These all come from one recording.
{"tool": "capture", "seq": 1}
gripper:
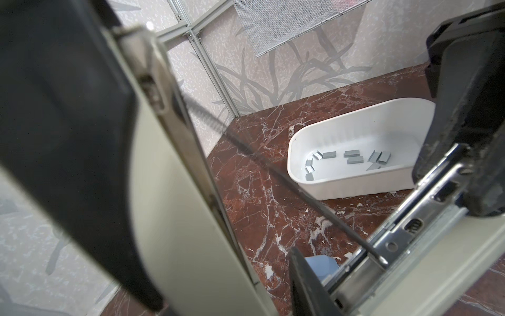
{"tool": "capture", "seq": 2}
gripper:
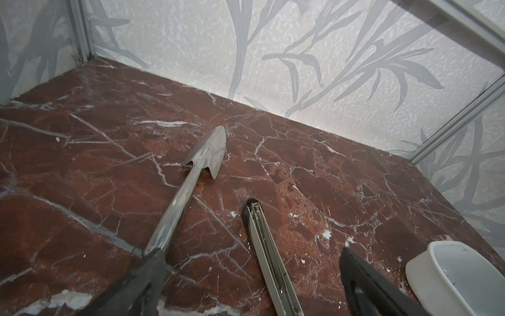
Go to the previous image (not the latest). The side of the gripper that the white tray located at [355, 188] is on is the right.
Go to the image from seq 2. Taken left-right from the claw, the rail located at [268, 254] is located 2.4 centimeters to the right.
